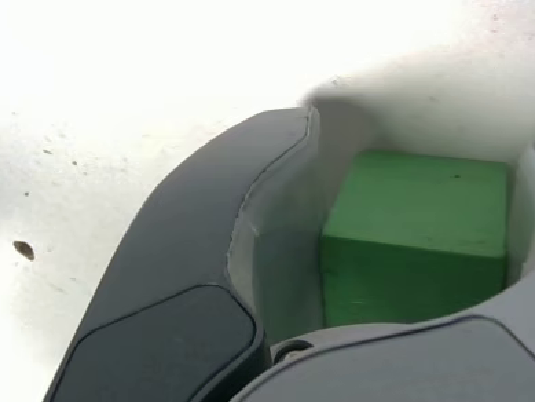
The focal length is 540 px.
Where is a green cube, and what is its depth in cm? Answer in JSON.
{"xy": [414, 238], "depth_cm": 11.3}
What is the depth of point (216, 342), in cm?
6.8
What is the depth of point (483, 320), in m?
0.062
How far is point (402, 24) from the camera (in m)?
0.130
